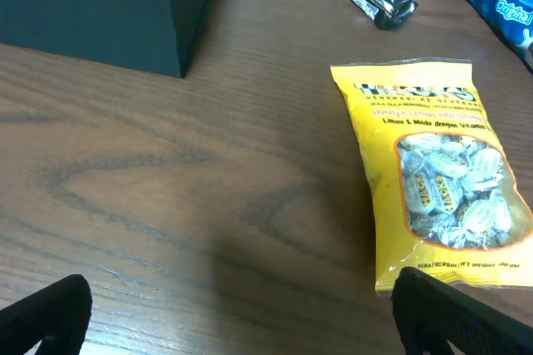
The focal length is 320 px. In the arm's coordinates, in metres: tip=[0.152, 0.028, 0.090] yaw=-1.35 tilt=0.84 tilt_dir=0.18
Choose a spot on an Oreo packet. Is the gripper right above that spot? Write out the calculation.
Oreo packet: at (520, 19)
Spot straight below the gripper: (226, 304)
Gap right in the picture ≈ 0.236 m
Gap up in the picture ≈ 0.220 m
Picture right, in the arm's axes = (cos(yaw), sin(yaw)) = (cos(-1.35), sin(-1.35)) = (0.219, -0.976)
Picture up, in the arm's axes = (-sin(yaw), cos(yaw)) = (0.976, 0.219)
Move = gap right * picture right + gap up * picture up = 0.236 * (0.219, -0.976) + 0.220 * (0.976, 0.219) = (0.266, -0.182) m
Goal = tip + move = (0.152, 0.028) + (0.266, -0.182) = (0.418, -0.154) m
Length of the move = sqrt(0.266^2 + (-0.182)^2) = 0.322 m
Lined up (within 0.02 m)? 0.322 >= 0.02, so no
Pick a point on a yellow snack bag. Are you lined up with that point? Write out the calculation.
Yellow snack bag: at (457, 228)
Spot straight below the gripper: (226, 304)
Gap right in the picture ≈ 0.135 m
Gap up in the picture ≈ 0.043 m
Picture right, in the arm's axes = (cos(yaw), sin(yaw)) = (cos(-1.35), sin(-1.35)) = (0.219, -0.976)
Picture up, in the arm's axes = (-sin(yaw), cos(yaw)) = (0.976, 0.219)
Move = gap right * picture right + gap up * picture up = 0.135 * (0.219, -0.976) + 0.043 * (0.976, 0.219) = (0.072, -0.122) m
Goal = tip + move = (0.152, 0.028) + (0.072, -0.122) = (0.224, -0.094) m
Length of the move = sqrt(0.072^2 + (-0.122)^2) = 0.142 m
Lined up (within 0.02 m)? 0.142 >= 0.02, so no
